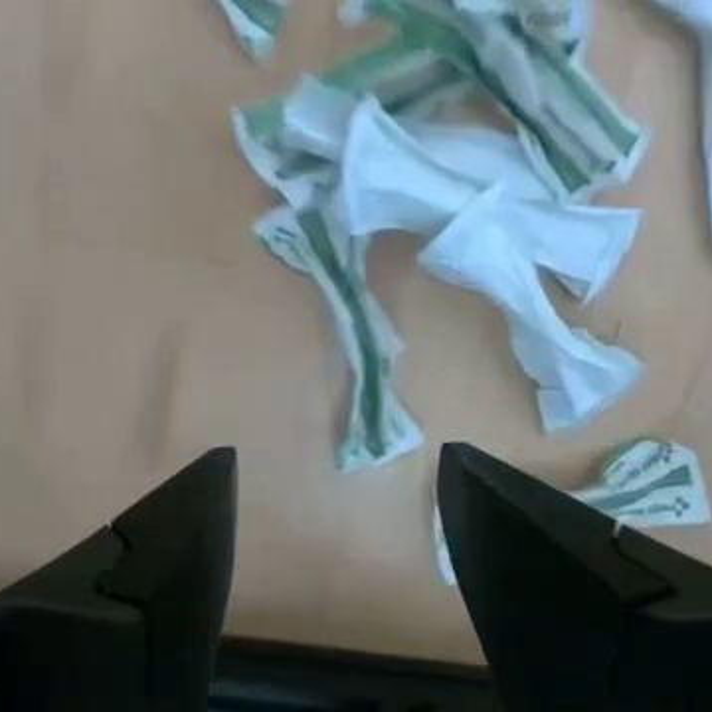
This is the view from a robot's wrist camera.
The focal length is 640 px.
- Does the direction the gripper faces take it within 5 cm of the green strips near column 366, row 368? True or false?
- true
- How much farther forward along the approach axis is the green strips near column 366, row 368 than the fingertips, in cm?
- 7.7 cm
